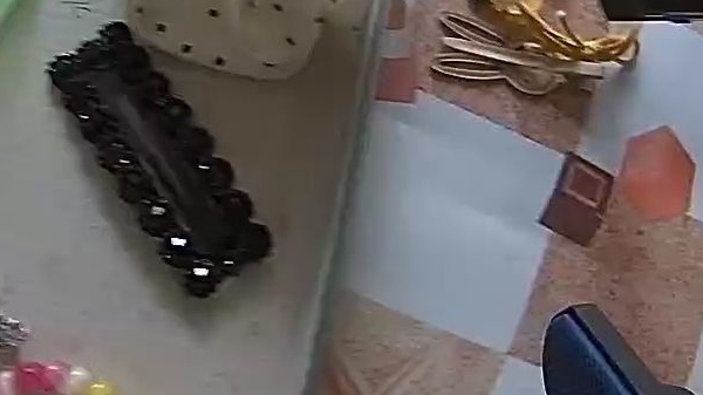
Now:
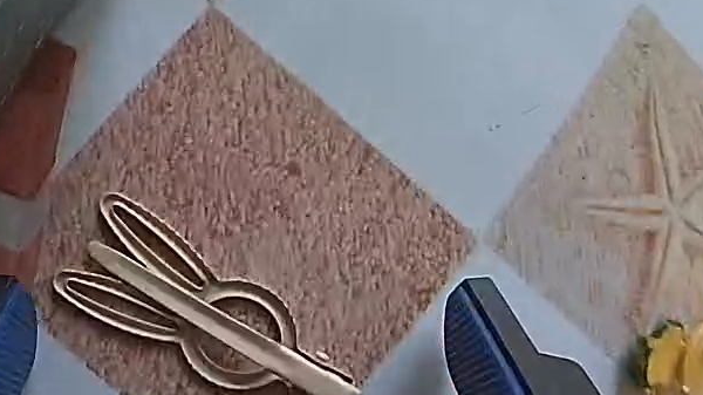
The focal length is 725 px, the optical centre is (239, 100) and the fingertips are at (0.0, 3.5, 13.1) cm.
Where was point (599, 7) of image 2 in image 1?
out of view
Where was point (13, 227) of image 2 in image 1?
[394, 47]
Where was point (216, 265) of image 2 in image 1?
[507, 31]
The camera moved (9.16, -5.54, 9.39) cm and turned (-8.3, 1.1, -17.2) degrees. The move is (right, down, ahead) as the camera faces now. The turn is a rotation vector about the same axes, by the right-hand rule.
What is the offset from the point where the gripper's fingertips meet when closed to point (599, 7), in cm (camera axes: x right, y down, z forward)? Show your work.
In image 1: out of view, so can't triangulate
Depth ≈ 13.7 cm
Right of the camera ≈ 7.5 cm
Down from the camera ≈ -1.9 cm
Offset = (right, down, depth) − fingertips = (7.5, -1.9, 13.7) − (0.0, 3.5, 13.1) = (7.5, -5.4, 0.6) cm
Between the fingers? no
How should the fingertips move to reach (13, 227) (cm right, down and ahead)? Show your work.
In image 1: (394, 47)
Lens distortion: small
With the camera's turn undone = (394, 47) rotated by (8.3, -1.1, 17.2) degrees = (407, -11)
Parallax in x = 407 − 13 = 394 px
Pixels from centre = 407 − 239 = 168 px
Depth = (focal length × move right − pixels from centre × move ahead) ÷ parallax = (725 × 9.16 − 168 × 9.39) ÷ 394 = (6641 − 1577.52) ÷ 394 = 5063.48 ÷ 394 = 12.9 cm
Right of the camera ≈ -4.2 cm
Down from the camera ≈ 2.4 cm
Offset = (right, down, depth) − fingertips = (-4.2, 2.4, 12.9) − (0.0, 3.5, 13.1) = (-4.2, -1.1, -0.2) cm
Between the fingers? maybe
